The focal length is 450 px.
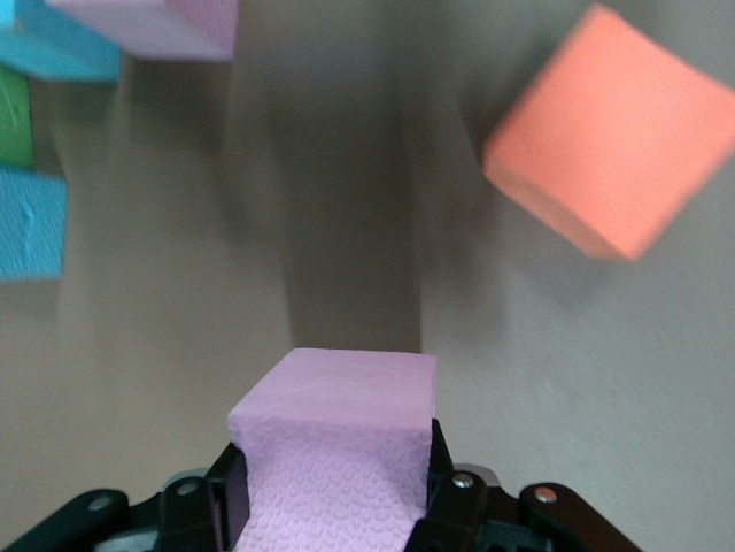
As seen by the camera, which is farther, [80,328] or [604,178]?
[80,328]

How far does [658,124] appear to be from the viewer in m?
0.14

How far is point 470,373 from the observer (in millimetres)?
222

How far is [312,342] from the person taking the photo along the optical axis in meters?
0.24

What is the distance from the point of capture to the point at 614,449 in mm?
208

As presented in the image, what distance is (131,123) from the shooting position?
261 millimetres

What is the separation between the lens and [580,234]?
0.572 ft

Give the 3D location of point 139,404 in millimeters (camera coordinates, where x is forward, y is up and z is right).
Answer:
(270, -77, -141)

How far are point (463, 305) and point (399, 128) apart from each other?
0.09 metres

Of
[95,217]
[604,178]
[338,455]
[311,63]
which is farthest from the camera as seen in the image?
[95,217]

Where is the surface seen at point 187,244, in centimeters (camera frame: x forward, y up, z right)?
(25.5, 1.9, -10.5)

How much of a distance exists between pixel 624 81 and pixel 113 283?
0.28m

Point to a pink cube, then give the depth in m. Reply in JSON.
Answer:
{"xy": [332, 426], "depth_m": 0.122}

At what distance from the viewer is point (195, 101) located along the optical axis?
25.0 centimetres

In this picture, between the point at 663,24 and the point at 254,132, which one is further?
the point at 254,132

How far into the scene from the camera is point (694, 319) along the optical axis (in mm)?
198

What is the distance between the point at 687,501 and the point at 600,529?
0.15 m

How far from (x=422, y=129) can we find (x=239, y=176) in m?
0.10
